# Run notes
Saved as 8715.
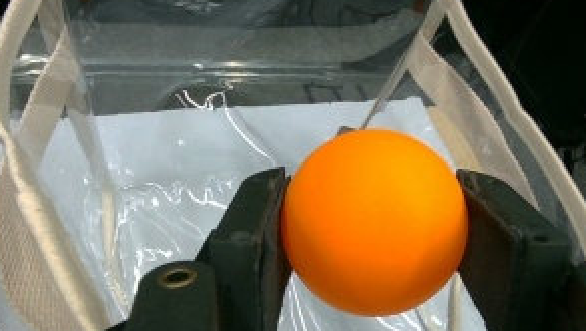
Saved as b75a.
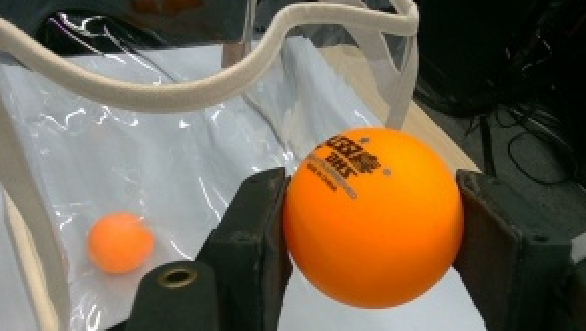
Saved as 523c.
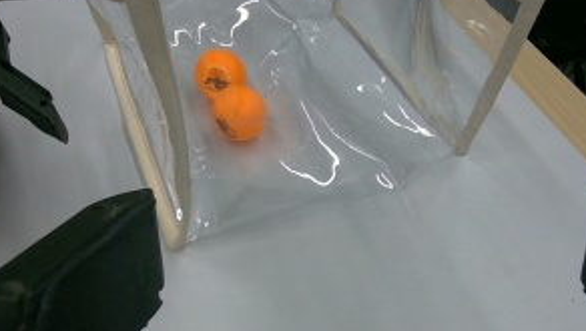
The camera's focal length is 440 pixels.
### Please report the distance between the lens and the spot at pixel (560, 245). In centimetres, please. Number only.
30.6

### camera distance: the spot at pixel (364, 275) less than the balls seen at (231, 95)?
Yes

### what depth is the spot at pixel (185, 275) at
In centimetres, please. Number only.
27.2

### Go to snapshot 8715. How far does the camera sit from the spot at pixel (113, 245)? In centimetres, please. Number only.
33.3

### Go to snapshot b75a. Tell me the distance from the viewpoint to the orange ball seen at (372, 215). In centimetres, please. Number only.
7.2

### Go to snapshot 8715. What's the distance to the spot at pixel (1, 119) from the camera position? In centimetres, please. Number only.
14.2

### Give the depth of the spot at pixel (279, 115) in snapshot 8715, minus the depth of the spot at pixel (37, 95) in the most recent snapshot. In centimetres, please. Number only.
22.7

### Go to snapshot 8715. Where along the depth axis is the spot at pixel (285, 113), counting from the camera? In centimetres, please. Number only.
44.8

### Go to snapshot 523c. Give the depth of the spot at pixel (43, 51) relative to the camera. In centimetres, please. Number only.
37.4

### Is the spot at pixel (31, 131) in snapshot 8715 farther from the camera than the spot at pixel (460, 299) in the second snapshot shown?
No

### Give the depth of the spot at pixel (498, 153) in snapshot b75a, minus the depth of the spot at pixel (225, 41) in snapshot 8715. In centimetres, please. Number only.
122.6

